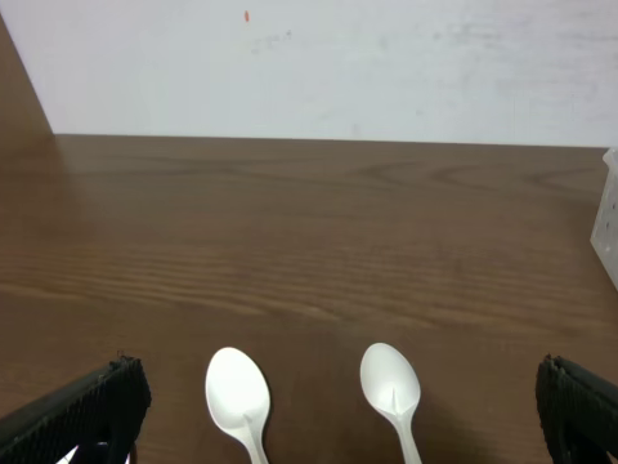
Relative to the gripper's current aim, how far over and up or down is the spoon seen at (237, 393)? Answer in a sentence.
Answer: The end effector points straight at the spoon seen at (237, 393) after shifting 6.3 centimeters left and 13.7 centimeters down.
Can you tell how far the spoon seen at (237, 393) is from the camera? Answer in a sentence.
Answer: The spoon seen at (237, 393) lies at roughly 26.6 centimeters from the camera.
